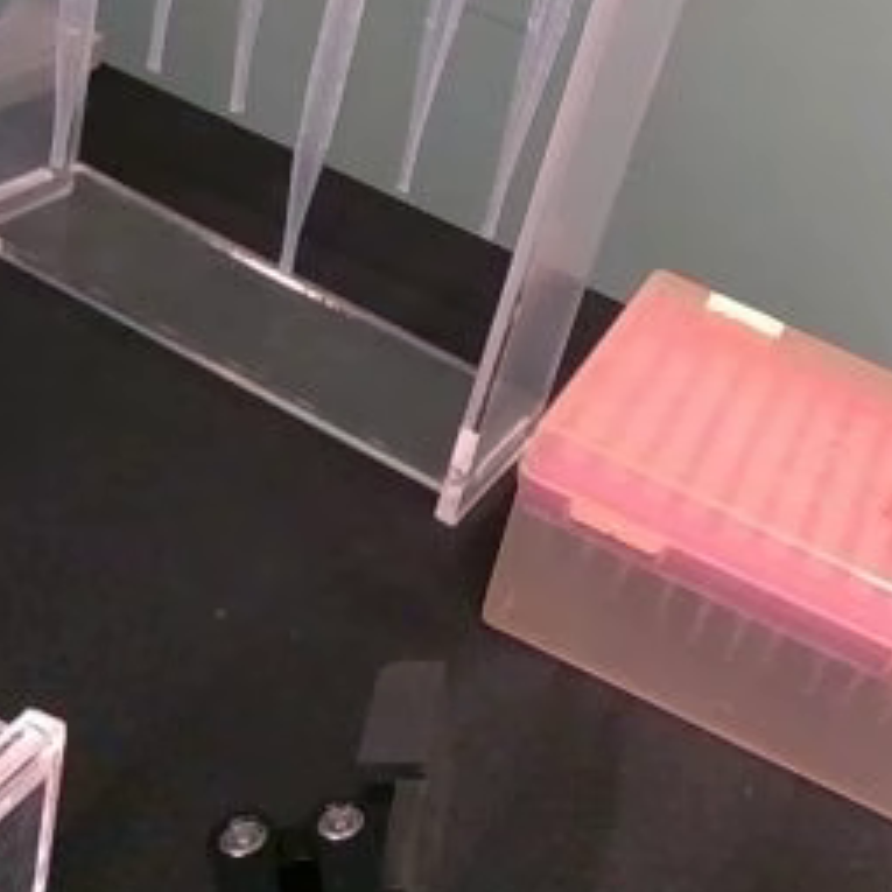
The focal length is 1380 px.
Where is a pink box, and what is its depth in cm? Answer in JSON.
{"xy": [778, 540], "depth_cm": 26.7}
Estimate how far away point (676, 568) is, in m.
0.27
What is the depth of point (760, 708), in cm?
28.2
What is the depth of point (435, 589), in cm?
30.0
